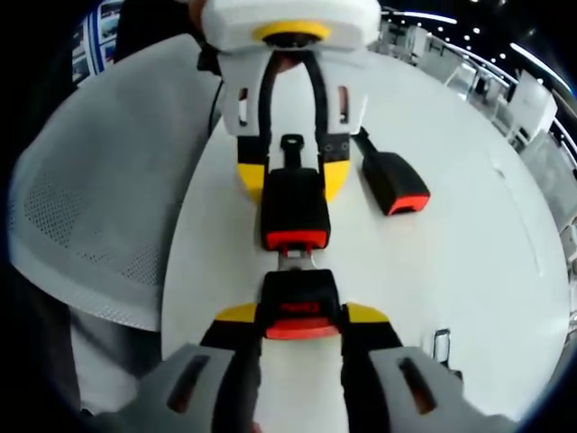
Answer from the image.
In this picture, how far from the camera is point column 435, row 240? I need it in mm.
155mm
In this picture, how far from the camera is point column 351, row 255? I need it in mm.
148mm
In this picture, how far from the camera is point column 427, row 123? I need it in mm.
299mm
